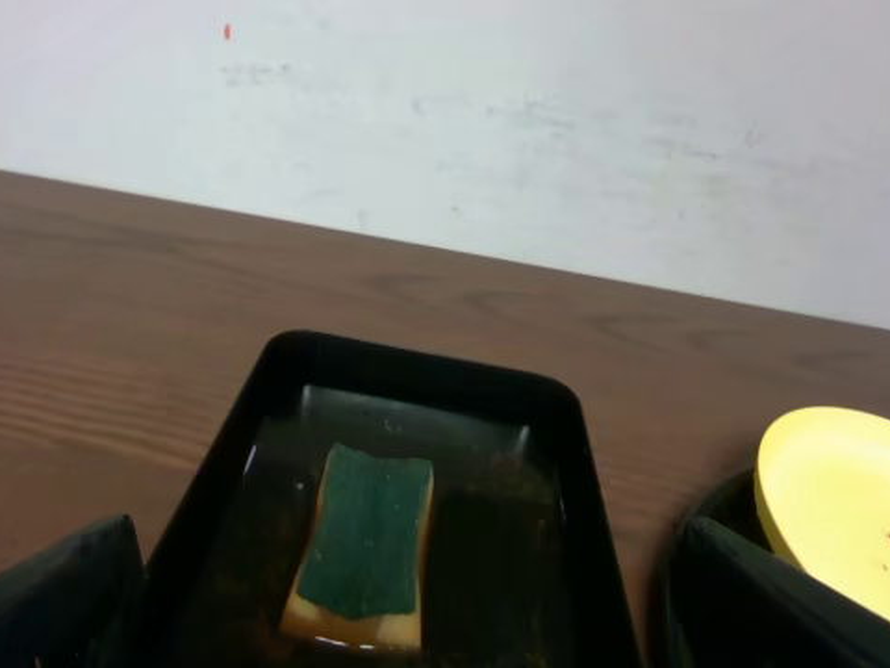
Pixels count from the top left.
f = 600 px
Is the gripper located right or left of the yellow plate located at [876, 500] in the camera view? Answer: left
Tell me if the gripper is on the right or left side of the sponge as shown in the photo. Answer: right
As seen in the picture, which way should the gripper move horizontally to make room between itself and the rectangular tray located at [521, 587]? Answer: left
To widen the gap from the sponge, which vertical direction should the gripper move in the picture? Answer: up
gripper goes 15cm forward, fingertips past the yellow plate located at [876, 500]? Yes or no? Answer: no
Looking from the sponge in the image, is the yellow plate located at [876, 500] up or down? Answer: up
